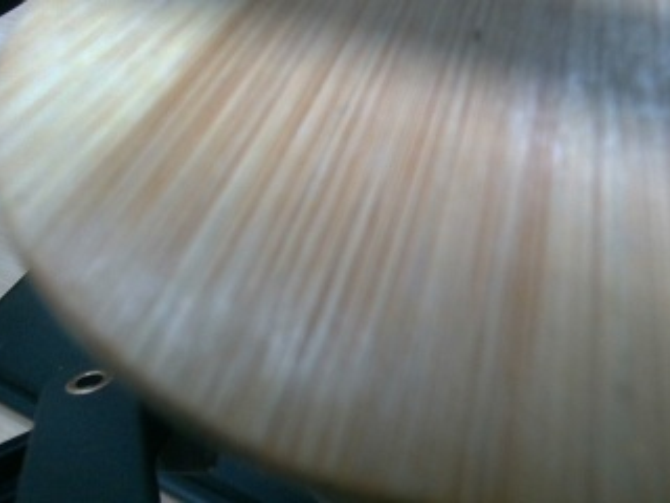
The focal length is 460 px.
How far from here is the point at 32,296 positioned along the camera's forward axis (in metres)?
0.20

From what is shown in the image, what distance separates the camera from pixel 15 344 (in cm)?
19.0

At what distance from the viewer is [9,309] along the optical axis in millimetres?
199

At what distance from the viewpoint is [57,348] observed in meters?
0.19
